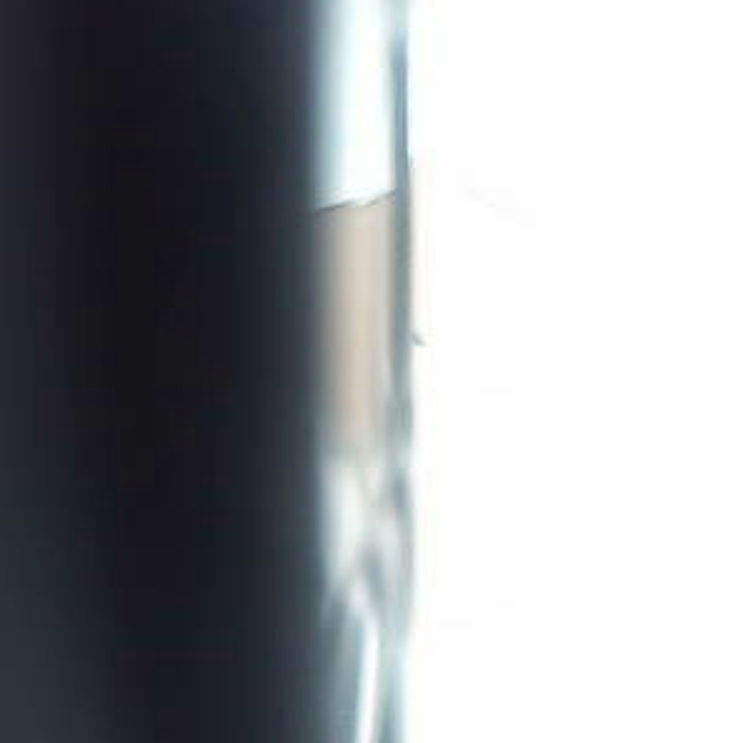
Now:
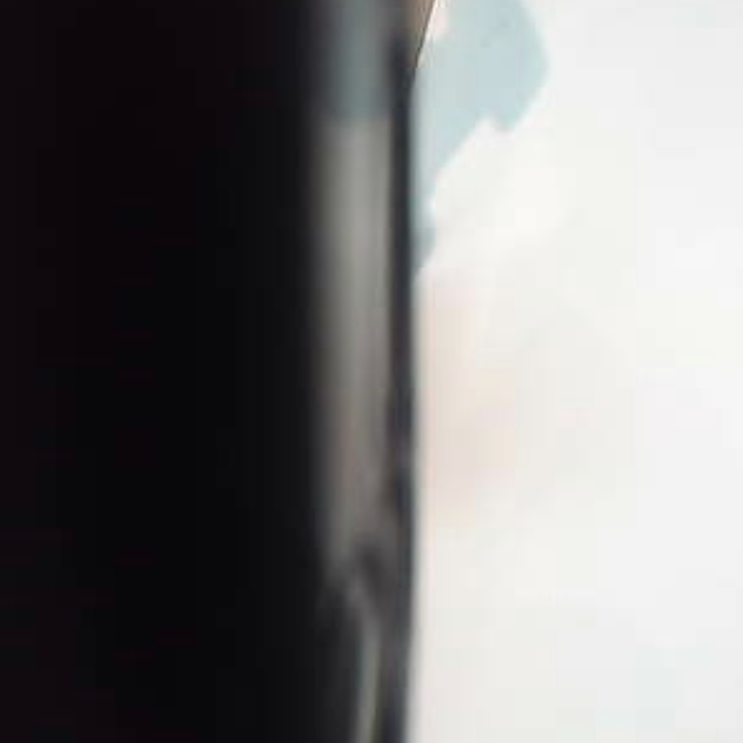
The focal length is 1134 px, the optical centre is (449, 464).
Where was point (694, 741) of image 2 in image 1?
out of view
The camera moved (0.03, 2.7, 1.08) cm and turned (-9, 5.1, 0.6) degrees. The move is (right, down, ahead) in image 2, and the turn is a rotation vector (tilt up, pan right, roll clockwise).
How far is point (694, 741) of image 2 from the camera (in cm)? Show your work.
Same point in image 1: out of view, so can't triangulate
Estimated depth ≈ 22.1 cm
